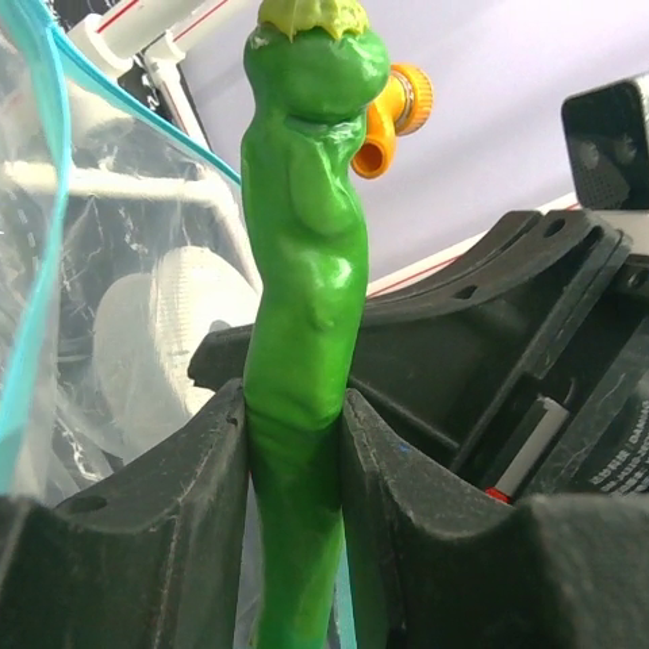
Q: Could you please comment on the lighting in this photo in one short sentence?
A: The scene is brightly lit, with shiny highlights on the glossy surfaces.
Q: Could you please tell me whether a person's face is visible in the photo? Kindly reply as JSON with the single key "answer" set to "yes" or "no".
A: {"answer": "no"}
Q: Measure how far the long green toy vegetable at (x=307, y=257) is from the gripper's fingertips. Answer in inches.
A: 2.0 inches
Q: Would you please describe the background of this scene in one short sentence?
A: Behind the gripper there are white pipes, clear plastic sheeting with a teal edge, and a plain pale surface.
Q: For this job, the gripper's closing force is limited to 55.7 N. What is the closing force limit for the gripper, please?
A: 55.7 N
